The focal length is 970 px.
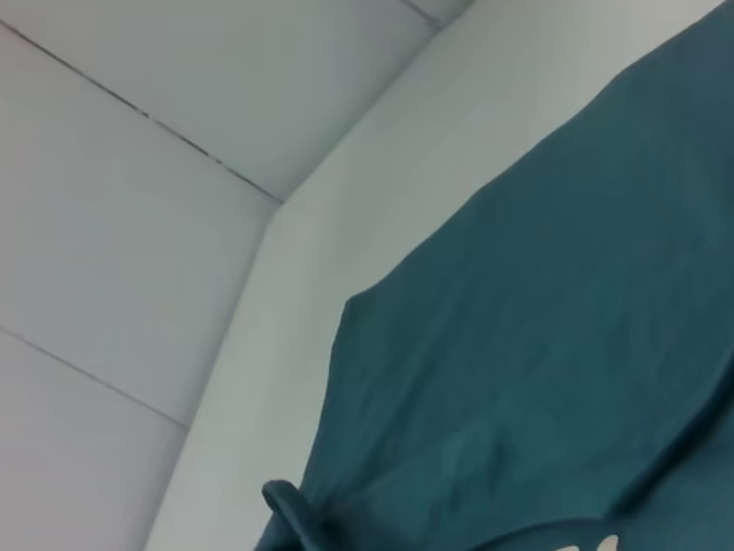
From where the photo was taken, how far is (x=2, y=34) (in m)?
1.245

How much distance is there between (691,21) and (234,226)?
817 millimetres

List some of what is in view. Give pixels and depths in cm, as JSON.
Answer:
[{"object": "wall", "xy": [57, 161], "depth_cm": 121.2}]

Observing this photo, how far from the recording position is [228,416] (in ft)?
3.375

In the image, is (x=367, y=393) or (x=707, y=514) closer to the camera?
(x=707, y=514)

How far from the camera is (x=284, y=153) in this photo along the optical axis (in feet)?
4.335

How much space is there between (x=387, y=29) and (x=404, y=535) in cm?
73.2

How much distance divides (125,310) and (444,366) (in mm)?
637

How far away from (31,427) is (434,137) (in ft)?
1.725

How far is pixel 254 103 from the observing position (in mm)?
1268

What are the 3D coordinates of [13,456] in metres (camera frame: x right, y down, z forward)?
(-0.370, 0.190, 1.013)

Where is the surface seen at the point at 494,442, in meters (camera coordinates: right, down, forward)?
(0.069, 0.090, 0.526)

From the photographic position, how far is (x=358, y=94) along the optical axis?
4.023 feet

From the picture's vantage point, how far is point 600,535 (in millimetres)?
409

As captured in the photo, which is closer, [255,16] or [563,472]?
[563,472]

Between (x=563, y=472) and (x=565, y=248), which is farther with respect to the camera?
(x=565, y=248)

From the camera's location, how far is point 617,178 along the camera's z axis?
574 millimetres

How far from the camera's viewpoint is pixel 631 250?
1.692 ft
